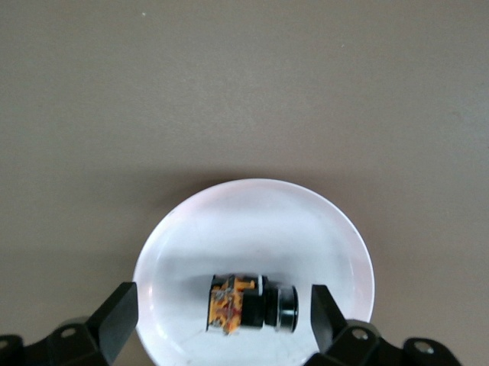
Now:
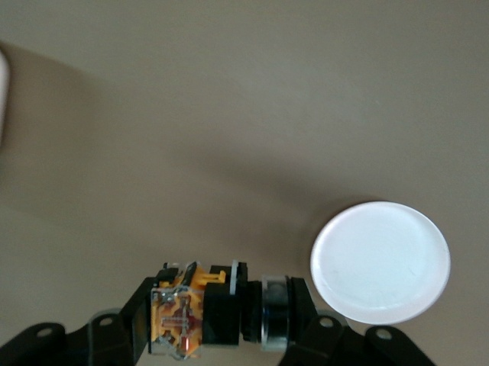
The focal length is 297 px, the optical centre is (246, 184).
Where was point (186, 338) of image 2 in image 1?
moved
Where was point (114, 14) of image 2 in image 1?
out of view
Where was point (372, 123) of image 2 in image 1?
[151, 53]
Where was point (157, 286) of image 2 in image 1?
on the gripper
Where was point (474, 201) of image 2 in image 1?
[368, 133]
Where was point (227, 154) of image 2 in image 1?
out of view
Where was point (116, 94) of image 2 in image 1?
out of view
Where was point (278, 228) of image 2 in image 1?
[70, 293]
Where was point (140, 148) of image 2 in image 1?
out of view
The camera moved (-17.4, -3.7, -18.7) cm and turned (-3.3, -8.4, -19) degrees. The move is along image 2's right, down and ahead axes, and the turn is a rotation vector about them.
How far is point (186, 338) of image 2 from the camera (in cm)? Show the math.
Match in image 1: it moved, so can't triangulate
Depth by eye ~ 13.3 cm
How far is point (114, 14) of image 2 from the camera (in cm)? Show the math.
Match in image 1: out of view, so can't triangulate
Depth by eye ~ 42.5 cm
